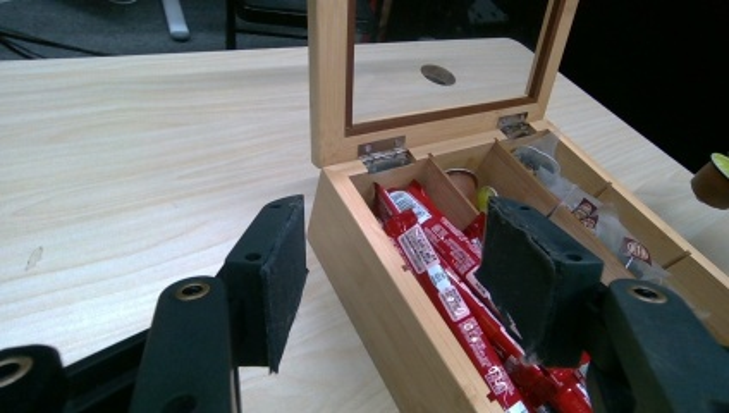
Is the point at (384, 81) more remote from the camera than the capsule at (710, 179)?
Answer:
No
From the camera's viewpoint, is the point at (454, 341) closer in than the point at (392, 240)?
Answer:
Yes
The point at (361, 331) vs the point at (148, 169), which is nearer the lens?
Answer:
The point at (361, 331)
